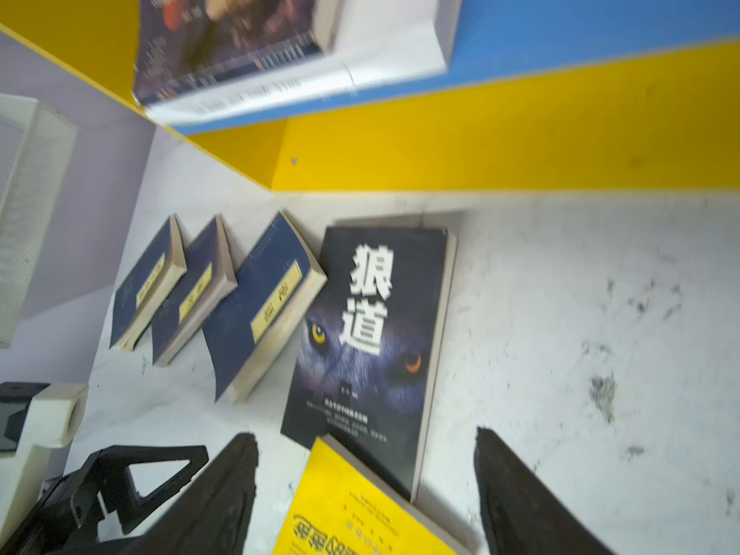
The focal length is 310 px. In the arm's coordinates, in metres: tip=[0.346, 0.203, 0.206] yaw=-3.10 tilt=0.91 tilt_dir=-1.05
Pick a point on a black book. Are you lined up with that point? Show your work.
Black book: at (364, 378)
Where the gripper would land if lowered vertically: (478, 402)
Gap right in the picture ≈ -0.094 m
Gap up in the picture ≈ 0.017 m
Picture right, in the arm's axes = (cos(yaw), sin(yaw)) = (cos(-3.10), sin(-3.10)) = (-0.999, -0.042)
Picture up, in the arm's axes = (-sin(yaw), cos(yaw)) = (0.042, -0.999)
Move = gap right · picture right + gap up · picture up = -0.094 · (-0.999, -0.042) + 0.017 · (0.042, -0.999) = (0.095, -0.013) m
New position = tip + move = (0.346, 0.203) + (0.095, -0.013) = (0.441, 0.190) m
Length of the move = √(0.095² + (-0.013)²) = 0.096 m
Lined up (within 0.02 m)? 0.096 ≥ 0.02, so no
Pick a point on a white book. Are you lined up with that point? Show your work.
White book: at (395, 39)
Where the gripper would land if lowered vertically: (478, 402)
Gap right in the picture ≈ 0.013 m (measured parallel to the ground, though from here the point appears left of the landing spot)
Gap up in the picture ≈ 0.165 m
Picture right, in the arm's axes = (cos(yaw), sin(yaw)) = (cos(-3.10), sin(-3.10)) = (-0.999, -0.042)
Picture up, in the arm's axes = (-sin(yaw), cos(yaw)) = (0.042, -0.999)
Move = gap right · picture right + gap up · picture up = 0.013 · (-0.999, -0.042) + 0.165 · (0.042, -0.999) = (-0.006, -0.165) m
New position = tip + move = (0.346, 0.203) + (-0.006, -0.165) = (0.340, 0.038) m
Length of the move = √((-0.006)² + (-0.165)²) = 0.165 m
Lined up (within 0.02 m)? 0.165 ≥ 0.02, so no
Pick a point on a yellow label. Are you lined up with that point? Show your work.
Yellow label: at (290, 280)
Where the gripper would land if lowered vertically: (478, 402)
Gap right in the picture ≈ -0.175 m
Gap up in the picture ≈ 0.111 m
Picture right, in the arm's axes = (cos(yaw), sin(yaw)) = (cos(-3.10), sin(-3.10)) = (-0.999, -0.042)
Picture up, in the arm's axes = (-sin(yaw), cos(yaw)) = (0.042, -0.999)
Move = gap right · picture right + gap up · picture up = -0.175 · (-0.999, -0.042) + 0.111 · (0.042, -0.999) = (0.179, -0.104) m
New position = tip + move = (0.346, 0.203) + (0.179, -0.104) = (0.525, 0.099) m
Length of the move = √(0.179² + (-0.104)²) = 0.207 m
Lined up (within 0.02 m)? 0.207 ≥ 0.02, so no
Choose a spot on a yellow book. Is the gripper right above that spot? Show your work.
Yellow book: at (348, 515)
Where the gripper would land if lowered vertically: (478, 402)
Gap right in the picture ≈ -0.106 m
Gap up in the picture ≈ -0.082 m
Picture right, in the arm's axes = (cos(yaw), sin(yaw)) = (cos(-3.10), sin(-3.10)) = (-0.999, -0.042)
Picture up, in the arm's axes = (-sin(yaw), cos(yaw)) = (0.042, -0.999)
Move = gap right · picture right + gap up · picture up = -0.106 · (-0.999, -0.042) + (-0.082) · (0.042, -0.999) = (0.102, 0.086) m
New position = tip + move = (0.346, 0.203) + (0.102, 0.086) = (0.448, 0.289) m
Length of the move = √(0.102² + 0.086²) = 0.133 m
Lined up (within 0.02 m)? 0.133 ≥ 0.02, so no
